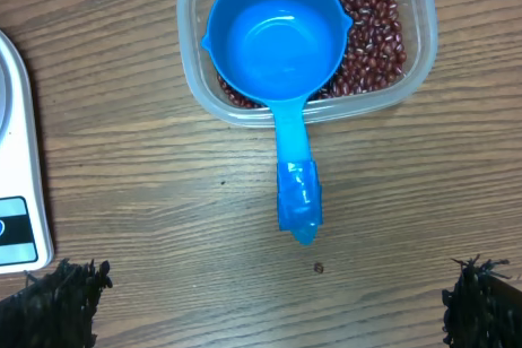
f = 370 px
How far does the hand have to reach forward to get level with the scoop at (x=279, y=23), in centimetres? 21.0 cm
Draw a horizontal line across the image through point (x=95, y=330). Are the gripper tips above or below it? above
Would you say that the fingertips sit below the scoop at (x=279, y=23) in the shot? yes
